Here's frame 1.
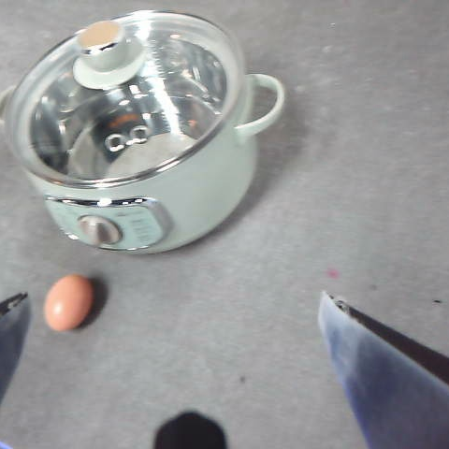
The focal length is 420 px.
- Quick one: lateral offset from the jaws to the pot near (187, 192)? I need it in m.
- right 0.003 metres
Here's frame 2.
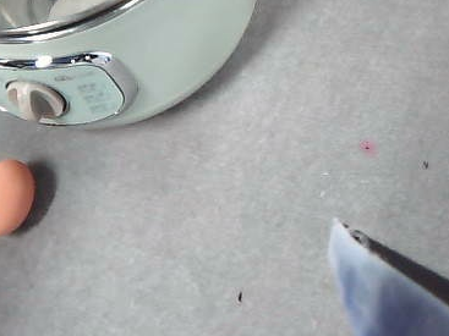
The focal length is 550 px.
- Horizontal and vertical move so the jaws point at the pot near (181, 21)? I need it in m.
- right 0.018 metres, up 0.012 metres
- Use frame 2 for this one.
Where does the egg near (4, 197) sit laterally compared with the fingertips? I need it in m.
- left 0.106 metres
